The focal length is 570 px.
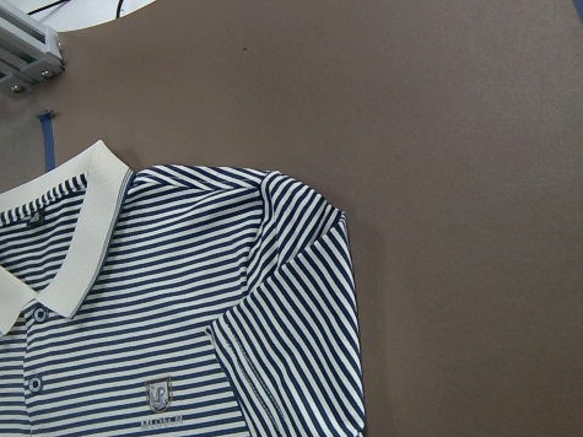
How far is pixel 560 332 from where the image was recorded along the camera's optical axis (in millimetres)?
291

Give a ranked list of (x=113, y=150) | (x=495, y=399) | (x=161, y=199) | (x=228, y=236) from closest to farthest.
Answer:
(x=495, y=399), (x=228, y=236), (x=161, y=199), (x=113, y=150)

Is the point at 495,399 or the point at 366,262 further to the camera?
the point at 366,262

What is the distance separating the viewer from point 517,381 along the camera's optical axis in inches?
11.58

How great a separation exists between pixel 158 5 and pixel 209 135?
12.8 cm

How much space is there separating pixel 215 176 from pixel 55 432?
0.686ft

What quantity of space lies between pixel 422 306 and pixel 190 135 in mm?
209

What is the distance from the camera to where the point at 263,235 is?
37.2 cm

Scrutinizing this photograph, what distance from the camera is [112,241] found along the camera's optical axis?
0.418 m

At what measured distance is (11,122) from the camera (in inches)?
19.48

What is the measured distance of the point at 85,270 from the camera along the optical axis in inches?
16.39

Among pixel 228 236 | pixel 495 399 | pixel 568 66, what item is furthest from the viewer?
pixel 228 236

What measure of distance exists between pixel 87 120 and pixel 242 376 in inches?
9.62

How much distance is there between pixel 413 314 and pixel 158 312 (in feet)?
0.571

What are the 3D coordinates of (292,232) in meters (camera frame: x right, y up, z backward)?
(0.001, -0.009, -0.354)

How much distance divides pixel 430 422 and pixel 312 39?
0.257m

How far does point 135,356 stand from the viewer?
391 mm

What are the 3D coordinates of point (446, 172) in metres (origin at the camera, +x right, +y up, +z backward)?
(0.092, 0.027, -0.334)

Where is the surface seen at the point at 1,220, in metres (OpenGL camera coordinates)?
(-0.230, -0.001, -0.460)

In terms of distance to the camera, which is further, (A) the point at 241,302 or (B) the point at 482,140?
(A) the point at 241,302

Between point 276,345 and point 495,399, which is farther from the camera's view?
point 276,345

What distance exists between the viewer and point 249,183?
37.5 cm

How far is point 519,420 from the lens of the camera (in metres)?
0.290
